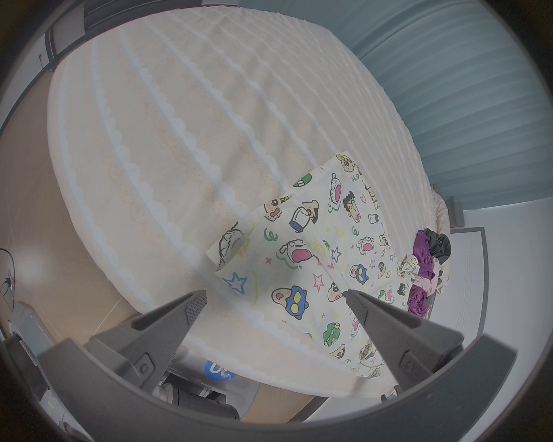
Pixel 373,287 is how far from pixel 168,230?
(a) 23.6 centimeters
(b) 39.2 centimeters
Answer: b
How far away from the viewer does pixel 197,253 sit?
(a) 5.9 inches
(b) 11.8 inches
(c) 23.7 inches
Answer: a
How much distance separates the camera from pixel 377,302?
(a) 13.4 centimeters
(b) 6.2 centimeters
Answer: b
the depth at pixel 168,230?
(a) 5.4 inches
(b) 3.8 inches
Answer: a
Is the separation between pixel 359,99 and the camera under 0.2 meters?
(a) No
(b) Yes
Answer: a
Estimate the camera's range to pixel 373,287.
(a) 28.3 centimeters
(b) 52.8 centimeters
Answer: a
